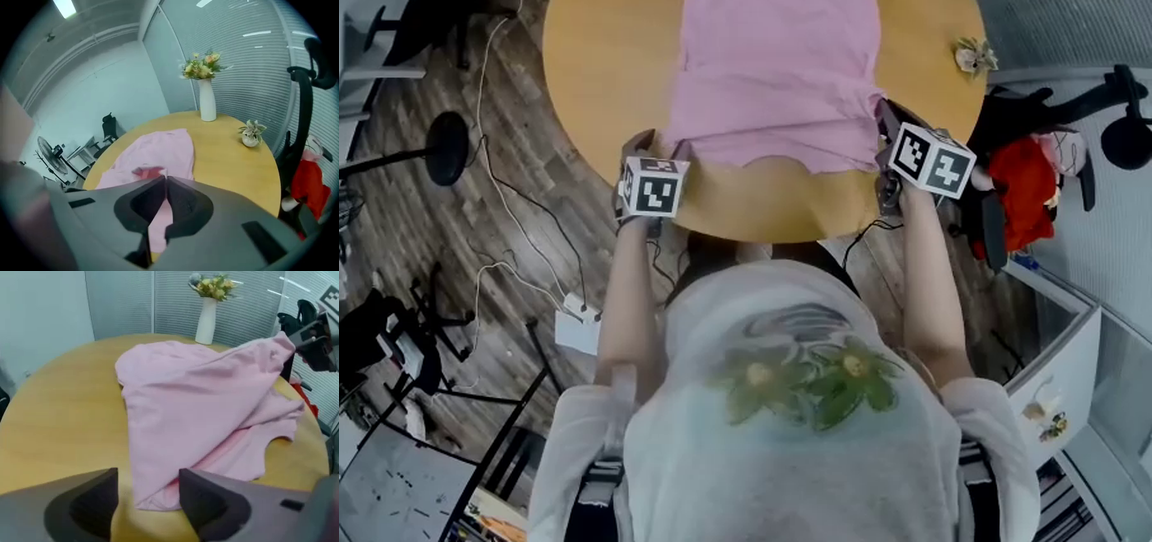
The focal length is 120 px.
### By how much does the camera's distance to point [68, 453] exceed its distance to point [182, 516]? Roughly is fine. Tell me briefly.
Estimated 0.03m.

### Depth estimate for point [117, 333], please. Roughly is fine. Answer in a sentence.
The depth is 1.37m.

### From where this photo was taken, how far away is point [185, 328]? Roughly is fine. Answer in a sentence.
That's 1.05m.

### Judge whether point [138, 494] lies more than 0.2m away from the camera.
no

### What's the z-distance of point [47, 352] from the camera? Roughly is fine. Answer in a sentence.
That's 1.10m.

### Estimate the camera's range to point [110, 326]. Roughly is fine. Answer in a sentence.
Point [110, 326] sits about 1.34m away.

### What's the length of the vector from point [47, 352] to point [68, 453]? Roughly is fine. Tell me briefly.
1.95m or so.

